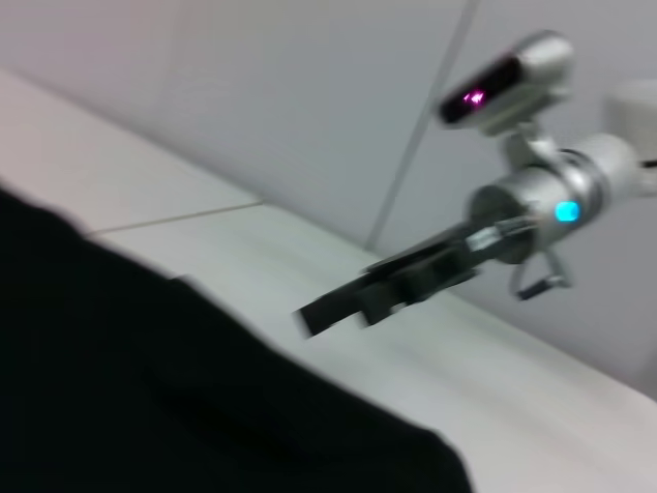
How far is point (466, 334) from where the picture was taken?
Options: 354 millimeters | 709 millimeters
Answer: 709 millimeters
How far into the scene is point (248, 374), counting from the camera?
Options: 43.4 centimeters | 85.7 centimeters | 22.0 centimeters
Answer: 43.4 centimeters
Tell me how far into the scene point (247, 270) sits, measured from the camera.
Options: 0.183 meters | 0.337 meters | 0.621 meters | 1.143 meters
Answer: 0.621 meters
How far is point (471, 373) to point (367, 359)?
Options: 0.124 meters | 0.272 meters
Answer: 0.124 meters
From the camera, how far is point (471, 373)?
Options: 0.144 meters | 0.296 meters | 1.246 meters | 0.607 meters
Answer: 0.607 meters
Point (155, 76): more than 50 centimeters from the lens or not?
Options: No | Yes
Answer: Yes
